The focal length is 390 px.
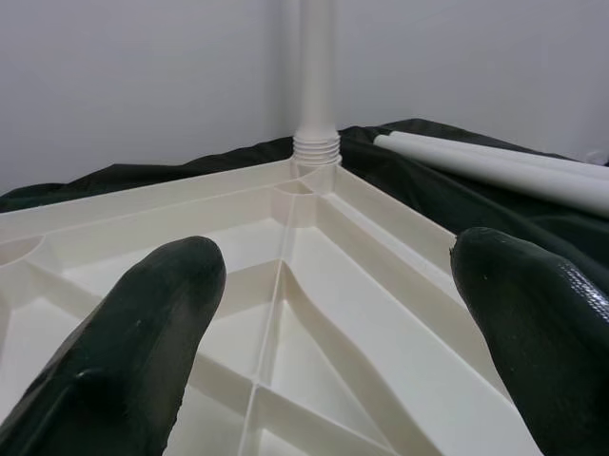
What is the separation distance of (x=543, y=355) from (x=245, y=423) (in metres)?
0.131

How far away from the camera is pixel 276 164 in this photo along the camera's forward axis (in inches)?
15.72

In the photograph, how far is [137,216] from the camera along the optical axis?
0.315 meters

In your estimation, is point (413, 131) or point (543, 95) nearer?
point (413, 131)

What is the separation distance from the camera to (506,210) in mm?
362

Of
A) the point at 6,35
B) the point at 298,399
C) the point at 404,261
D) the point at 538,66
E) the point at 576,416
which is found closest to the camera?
the point at 576,416

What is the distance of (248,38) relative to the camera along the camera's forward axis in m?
0.479

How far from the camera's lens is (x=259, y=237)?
0.336 meters

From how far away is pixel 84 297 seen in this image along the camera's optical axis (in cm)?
23.6

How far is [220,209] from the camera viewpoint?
354 mm

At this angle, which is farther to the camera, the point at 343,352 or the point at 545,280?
the point at 343,352

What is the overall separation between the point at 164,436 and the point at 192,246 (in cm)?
3.9

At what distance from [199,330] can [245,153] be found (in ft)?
1.466

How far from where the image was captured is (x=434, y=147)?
486mm

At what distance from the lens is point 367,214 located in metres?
0.353

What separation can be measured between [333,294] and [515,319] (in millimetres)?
190

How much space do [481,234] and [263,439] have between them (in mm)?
135

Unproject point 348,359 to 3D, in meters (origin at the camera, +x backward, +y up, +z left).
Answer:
(-0.208, -0.072, -0.022)

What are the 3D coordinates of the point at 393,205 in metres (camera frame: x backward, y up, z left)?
(-0.329, 0.018, -0.072)

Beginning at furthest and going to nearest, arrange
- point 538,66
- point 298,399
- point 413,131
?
1. point 538,66
2. point 413,131
3. point 298,399

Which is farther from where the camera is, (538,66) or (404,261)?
(538,66)

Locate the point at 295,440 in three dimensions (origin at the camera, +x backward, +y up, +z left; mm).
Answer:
(-167, -93, 6)

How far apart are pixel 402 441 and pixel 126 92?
435 millimetres
